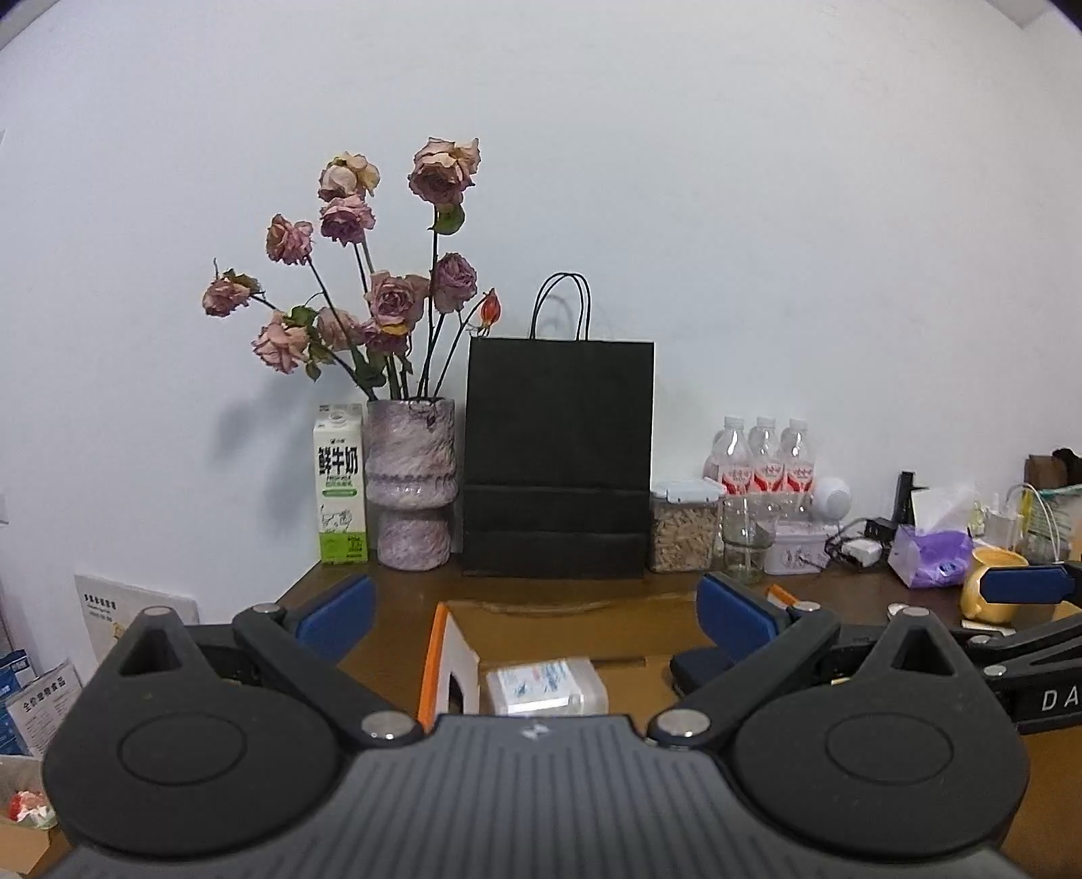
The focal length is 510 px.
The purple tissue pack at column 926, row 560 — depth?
approx. 22.2 inches
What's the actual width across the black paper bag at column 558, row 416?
approx. 9.8 inches
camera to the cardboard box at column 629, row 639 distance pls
approx. 17.8 inches
